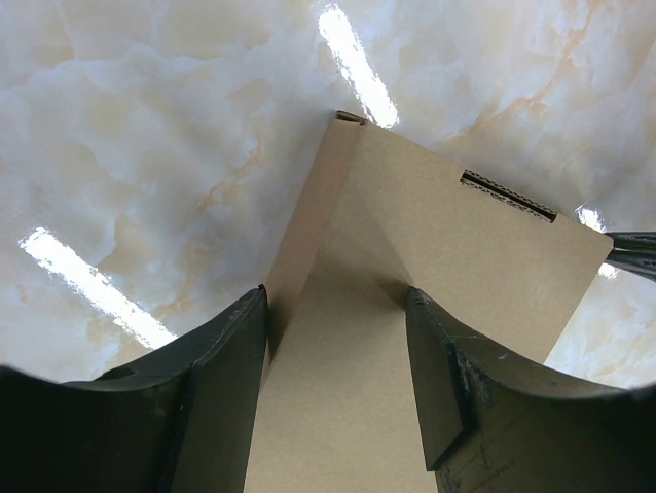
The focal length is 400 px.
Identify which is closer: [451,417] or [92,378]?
[451,417]

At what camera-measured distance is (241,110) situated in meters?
0.137

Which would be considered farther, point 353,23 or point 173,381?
point 353,23

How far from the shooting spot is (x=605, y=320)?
24.0 centimetres

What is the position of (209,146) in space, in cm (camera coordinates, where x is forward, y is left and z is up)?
(13.8, 4.1, 3.4)

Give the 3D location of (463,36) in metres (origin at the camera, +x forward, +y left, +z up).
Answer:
(0.151, -0.051, 0.080)

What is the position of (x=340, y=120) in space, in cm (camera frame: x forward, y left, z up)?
(14.0, -0.5, 4.4)

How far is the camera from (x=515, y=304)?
0.548ft

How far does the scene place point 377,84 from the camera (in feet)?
0.484

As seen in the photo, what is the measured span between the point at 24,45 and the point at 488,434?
0.151 meters

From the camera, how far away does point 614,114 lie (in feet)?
0.609

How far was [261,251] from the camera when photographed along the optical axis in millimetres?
157

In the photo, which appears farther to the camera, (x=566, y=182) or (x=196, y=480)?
(x=566, y=182)

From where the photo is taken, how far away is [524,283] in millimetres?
165

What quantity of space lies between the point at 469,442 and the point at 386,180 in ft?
0.261

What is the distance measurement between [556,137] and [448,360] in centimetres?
14.1

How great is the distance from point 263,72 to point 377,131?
0.045 m

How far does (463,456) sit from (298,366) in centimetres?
7.4

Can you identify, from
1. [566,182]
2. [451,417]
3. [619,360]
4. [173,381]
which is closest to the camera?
[173,381]

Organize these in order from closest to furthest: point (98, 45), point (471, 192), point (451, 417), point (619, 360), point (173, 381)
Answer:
1. point (173, 381)
2. point (451, 417)
3. point (98, 45)
4. point (471, 192)
5. point (619, 360)

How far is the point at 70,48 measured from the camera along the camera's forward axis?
117mm

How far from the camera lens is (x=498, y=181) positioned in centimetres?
17.9

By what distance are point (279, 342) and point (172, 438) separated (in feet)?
0.244
